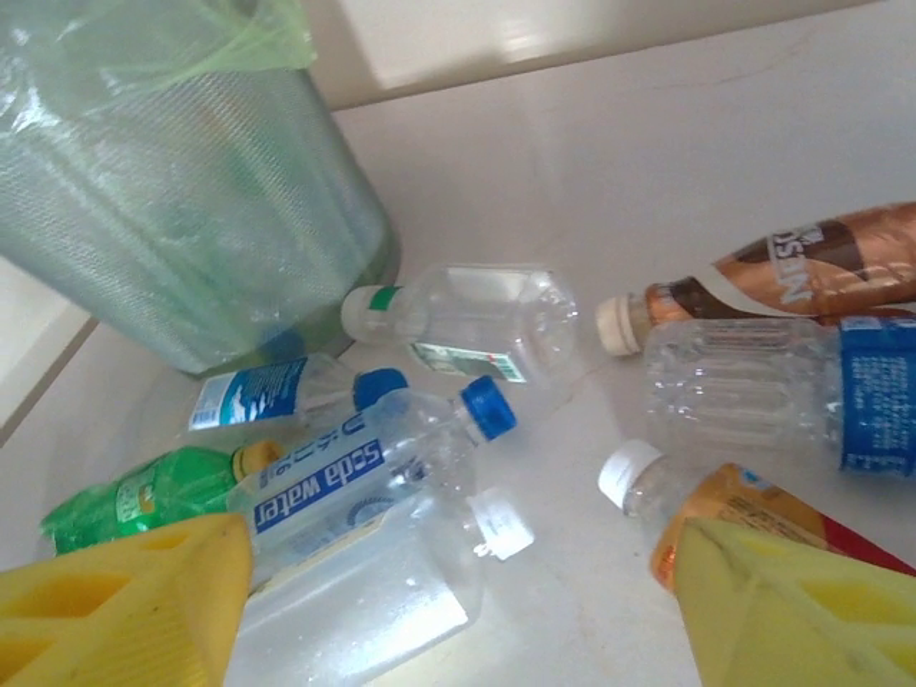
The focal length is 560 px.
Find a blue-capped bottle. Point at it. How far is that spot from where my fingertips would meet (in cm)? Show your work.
Where the fingertips would meet: at (463, 544), depth ≈ 9.4 cm
Blue-capped bottle: at (775, 387), depth ≈ 21.7 cm
Forward = object depth − fingertip depth = 21.7 − 9.4 = 12.3 cm
Right of the fingertips ≈ 12.3 cm
Down from the fingertips ≈ -1.7 cm
Straight-line distance = √(forward² + right² + down²) = √(12.3² + 12.3² + (-1.7)²) = 17.5 cm
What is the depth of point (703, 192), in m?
0.368
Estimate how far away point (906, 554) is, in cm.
21.7
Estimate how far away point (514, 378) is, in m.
0.310
